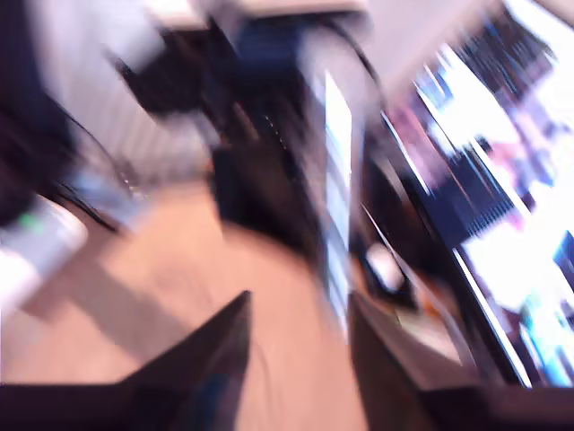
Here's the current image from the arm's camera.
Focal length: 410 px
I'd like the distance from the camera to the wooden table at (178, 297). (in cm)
The wooden table at (178, 297) sits 54.1 centimeters from the camera.
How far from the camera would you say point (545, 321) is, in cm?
The camera sees point (545, 321) at a depth of 55.9 centimeters.
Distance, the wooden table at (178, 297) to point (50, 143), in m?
Taking depth into account, the wooden table at (178, 297) and point (50, 143) are 0.239 meters apart.
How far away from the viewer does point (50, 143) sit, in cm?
From where the picture was taken, point (50, 143) is about 42.5 centimeters away.
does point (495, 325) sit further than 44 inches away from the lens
No.
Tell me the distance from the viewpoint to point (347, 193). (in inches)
Along the camera's viewing axis, point (347, 193) is 7.3 inches out.
